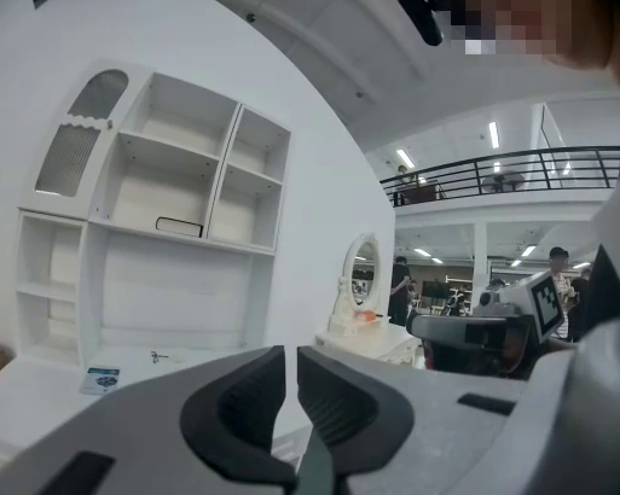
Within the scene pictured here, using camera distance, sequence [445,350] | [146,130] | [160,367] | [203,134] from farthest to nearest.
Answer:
[203,134], [146,130], [160,367], [445,350]

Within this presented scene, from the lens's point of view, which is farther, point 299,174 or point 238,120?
point 299,174

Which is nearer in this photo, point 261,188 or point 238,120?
point 238,120

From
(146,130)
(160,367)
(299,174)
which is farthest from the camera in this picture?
(299,174)

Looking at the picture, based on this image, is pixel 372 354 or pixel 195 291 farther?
pixel 372 354

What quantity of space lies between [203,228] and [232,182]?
1.079 feet

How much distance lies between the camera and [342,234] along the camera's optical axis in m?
1.504

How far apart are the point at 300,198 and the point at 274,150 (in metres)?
0.363

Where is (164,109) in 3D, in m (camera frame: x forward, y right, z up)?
(0.607, -0.673, 0.690)

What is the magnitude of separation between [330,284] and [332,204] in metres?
0.627

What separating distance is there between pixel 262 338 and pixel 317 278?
62.7 centimetres

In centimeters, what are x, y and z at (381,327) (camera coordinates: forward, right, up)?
(158.9, 68.7, -74.9)

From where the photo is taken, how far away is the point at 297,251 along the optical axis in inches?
46.36

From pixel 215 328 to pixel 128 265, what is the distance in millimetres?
516

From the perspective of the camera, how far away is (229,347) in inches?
32.70

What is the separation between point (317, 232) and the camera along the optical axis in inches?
51.33

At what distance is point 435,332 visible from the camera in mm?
148

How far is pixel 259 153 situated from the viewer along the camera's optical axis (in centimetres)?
99.7

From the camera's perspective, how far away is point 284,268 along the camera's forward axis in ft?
3.614

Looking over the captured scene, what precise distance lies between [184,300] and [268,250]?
0.474m

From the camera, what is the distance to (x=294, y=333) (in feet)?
3.661

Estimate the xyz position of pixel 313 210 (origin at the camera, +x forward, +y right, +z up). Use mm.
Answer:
(1293, 27, 263)

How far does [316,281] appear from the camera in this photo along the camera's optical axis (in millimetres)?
1276
